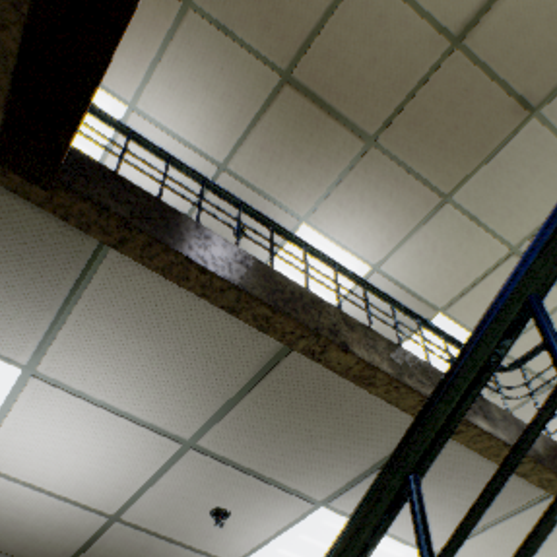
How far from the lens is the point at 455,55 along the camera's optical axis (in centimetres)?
588

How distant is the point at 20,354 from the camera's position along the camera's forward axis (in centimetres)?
307

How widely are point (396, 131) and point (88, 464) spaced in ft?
13.8

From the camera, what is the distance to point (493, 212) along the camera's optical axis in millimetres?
6729

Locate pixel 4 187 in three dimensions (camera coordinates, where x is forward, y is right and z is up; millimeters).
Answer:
(2461, -1083, 342)

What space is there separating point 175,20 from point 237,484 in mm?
3933

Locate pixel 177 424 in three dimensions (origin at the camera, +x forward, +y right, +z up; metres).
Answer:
(3.39, -0.58, -0.83)

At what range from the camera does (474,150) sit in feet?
20.9

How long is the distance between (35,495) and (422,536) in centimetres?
357

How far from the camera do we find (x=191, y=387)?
127 inches

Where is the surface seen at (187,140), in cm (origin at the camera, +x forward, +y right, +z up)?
(621, -90, 124)

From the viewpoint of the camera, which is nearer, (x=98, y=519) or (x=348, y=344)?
(x=348, y=344)

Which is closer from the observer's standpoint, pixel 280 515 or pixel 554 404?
pixel 554 404

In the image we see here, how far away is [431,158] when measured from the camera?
6.39 m

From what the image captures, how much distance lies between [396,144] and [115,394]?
404cm

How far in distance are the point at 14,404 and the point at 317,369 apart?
1.69 m

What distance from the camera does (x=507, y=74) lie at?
5.99 m

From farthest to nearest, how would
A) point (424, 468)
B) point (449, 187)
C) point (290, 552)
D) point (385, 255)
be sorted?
point (385, 255) → point (449, 187) → point (290, 552) → point (424, 468)

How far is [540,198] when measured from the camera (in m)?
6.66

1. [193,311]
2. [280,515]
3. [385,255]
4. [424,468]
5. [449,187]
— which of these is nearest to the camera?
[424,468]

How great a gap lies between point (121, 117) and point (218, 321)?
3.70 meters

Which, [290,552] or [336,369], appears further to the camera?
[290,552]

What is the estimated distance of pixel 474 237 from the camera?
6887mm
